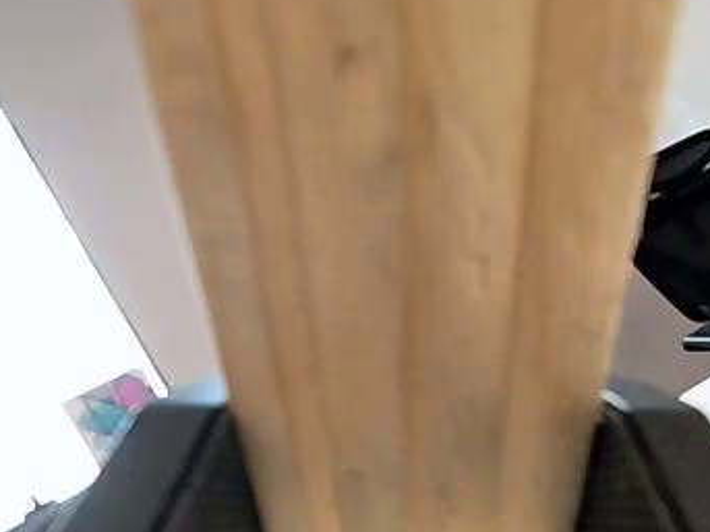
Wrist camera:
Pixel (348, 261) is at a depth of 6.1 centimeters.
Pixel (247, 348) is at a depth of 6.7 centimeters.
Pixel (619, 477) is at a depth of 6.6 centimeters.
